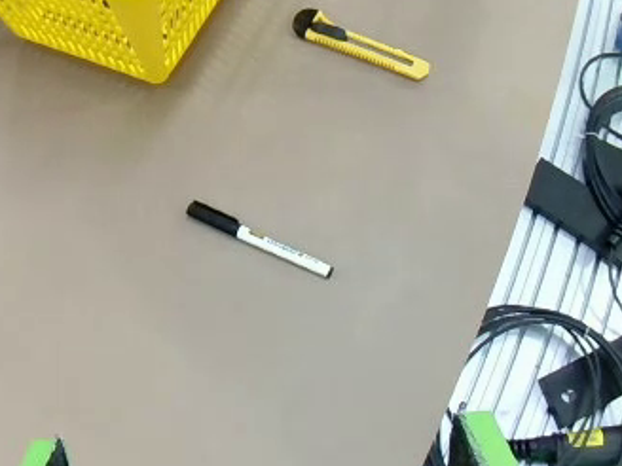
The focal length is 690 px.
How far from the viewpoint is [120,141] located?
626 millimetres

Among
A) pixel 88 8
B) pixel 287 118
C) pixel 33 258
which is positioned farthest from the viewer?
pixel 287 118

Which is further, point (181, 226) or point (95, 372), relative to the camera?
point (181, 226)

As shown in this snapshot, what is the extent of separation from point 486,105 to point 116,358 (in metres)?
0.42

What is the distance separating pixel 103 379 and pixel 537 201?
1.672 ft

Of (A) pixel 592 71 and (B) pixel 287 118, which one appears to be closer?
(B) pixel 287 118

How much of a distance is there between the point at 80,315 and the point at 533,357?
46.5cm

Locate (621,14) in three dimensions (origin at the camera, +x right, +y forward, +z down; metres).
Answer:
(0.449, 0.881, -0.306)

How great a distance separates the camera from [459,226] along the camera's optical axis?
23.82 inches

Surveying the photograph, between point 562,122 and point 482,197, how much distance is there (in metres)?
0.28

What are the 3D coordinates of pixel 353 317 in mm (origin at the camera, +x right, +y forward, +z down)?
(36, 570, 70)

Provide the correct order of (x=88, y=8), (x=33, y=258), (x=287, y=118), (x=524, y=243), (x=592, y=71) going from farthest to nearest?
(x=592, y=71) → (x=524, y=243) → (x=287, y=118) → (x=33, y=258) → (x=88, y=8)

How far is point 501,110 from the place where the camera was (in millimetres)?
652

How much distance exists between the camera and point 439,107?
65.2cm

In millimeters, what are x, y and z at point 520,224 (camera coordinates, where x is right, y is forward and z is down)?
(241, 764, -10)

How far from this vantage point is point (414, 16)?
0.69 m

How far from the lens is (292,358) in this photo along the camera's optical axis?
21.86 inches

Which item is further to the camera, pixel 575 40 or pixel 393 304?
pixel 575 40

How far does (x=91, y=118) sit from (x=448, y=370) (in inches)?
15.90

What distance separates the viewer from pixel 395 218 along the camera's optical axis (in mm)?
606

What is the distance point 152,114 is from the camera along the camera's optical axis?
2.095 feet

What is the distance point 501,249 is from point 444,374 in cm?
12.5

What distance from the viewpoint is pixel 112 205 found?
1.972 feet
